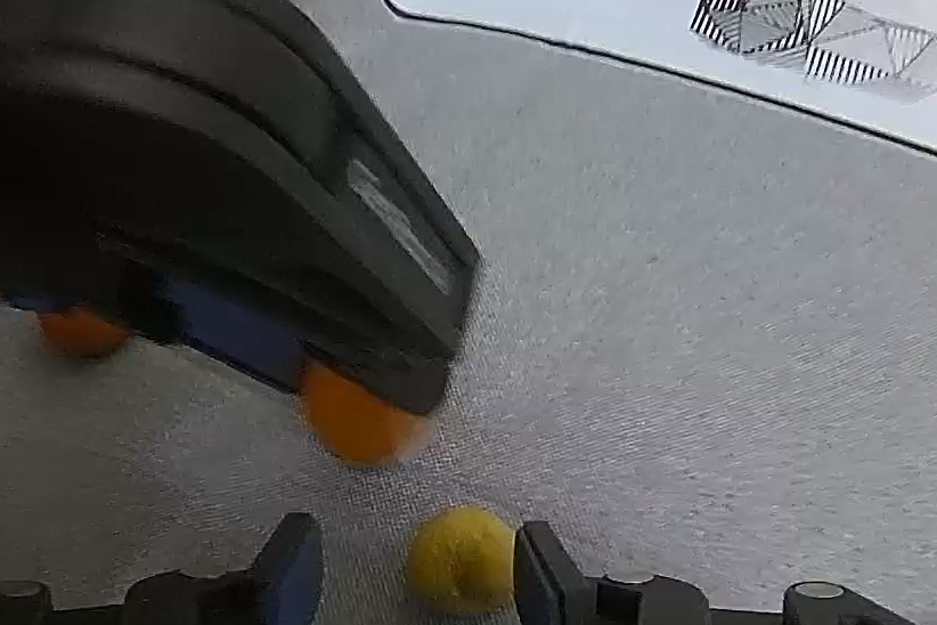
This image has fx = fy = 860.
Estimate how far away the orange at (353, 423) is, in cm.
22.2
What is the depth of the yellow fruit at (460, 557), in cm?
20.7
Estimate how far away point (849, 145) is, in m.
0.298
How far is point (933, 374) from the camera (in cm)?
23.0
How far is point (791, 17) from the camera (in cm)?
34.4
